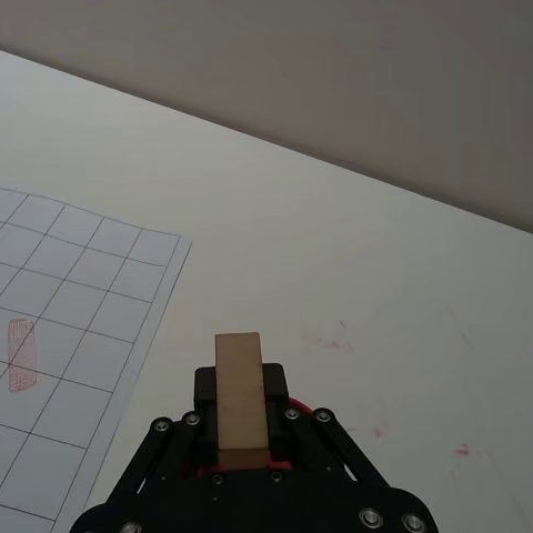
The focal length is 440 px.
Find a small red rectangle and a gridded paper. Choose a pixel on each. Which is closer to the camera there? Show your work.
Small red rectangle: pixel (19, 356), depth ≈ 22.1 cm
Gridded paper: pixel (8, 289), depth ≈ 24.3 cm
Comparison: 22.1 < 24.3
Closer to the camera: small red rectangle
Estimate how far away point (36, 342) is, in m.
0.227
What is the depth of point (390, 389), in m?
0.246
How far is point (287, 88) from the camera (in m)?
0.362
